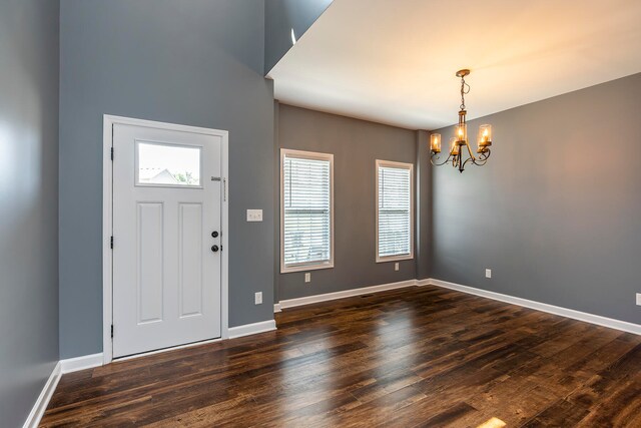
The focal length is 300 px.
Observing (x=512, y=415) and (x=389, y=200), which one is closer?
(x=512, y=415)

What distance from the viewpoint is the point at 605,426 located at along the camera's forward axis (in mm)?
1817

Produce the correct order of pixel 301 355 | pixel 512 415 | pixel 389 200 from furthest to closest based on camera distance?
pixel 389 200 → pixel 301 355 → pixel 512 415

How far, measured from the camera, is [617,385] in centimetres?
224

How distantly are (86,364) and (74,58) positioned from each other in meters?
2.53

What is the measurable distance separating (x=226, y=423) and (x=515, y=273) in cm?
413

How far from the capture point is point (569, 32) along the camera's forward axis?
2.41 meters

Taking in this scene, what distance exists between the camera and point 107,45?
2604 millimetres

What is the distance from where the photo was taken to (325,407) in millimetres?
1985

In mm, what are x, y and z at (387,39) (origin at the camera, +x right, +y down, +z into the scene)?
(565, -1478, 2566)

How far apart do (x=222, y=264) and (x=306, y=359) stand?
1.24 meters

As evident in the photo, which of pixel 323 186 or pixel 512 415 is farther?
pixel 323 186

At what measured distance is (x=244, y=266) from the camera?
3.22 m

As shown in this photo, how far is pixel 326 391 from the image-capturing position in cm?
216

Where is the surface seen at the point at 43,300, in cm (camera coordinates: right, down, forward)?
(-192, 60, 210)

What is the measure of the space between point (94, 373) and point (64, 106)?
2167mm

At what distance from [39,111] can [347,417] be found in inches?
112

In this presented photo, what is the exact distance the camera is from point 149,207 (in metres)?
2.77

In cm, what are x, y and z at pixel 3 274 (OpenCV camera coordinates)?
(-157, 30, 150)

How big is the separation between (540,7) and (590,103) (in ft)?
7.00

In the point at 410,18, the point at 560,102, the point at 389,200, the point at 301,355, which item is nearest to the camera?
the point at 410,18

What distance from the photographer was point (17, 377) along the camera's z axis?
1625 mm
